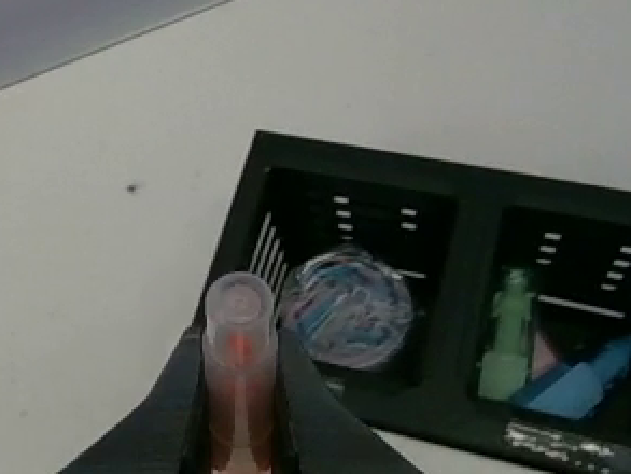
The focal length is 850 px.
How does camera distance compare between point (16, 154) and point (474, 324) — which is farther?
point (16, 154)

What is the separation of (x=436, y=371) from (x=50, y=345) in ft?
0.80

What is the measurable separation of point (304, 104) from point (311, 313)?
0.18 m

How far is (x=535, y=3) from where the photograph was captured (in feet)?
1.72

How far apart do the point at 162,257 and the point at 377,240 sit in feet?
0.50

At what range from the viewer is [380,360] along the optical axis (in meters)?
0.36

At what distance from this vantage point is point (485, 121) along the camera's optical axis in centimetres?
49.2

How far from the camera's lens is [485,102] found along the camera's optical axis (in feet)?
1.63

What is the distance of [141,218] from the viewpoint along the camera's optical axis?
0.48 meters

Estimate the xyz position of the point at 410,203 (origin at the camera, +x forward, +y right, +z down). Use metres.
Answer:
(0.338, 0.037, -0.013)

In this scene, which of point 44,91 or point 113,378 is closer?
point 113,378

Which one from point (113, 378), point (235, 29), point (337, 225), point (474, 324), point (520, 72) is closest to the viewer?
point (474, 324)

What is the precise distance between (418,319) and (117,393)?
0.17 m

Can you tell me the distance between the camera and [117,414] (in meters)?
0.43

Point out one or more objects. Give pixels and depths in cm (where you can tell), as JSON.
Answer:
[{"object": "thin clear pen", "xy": [240, 416]}, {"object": "round grey-blue disc", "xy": [347, 304], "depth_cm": 36.9}]

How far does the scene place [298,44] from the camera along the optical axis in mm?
529

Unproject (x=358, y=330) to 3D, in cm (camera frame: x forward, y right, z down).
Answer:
(36.3, 1.8, 4.0)

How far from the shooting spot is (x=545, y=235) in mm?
337
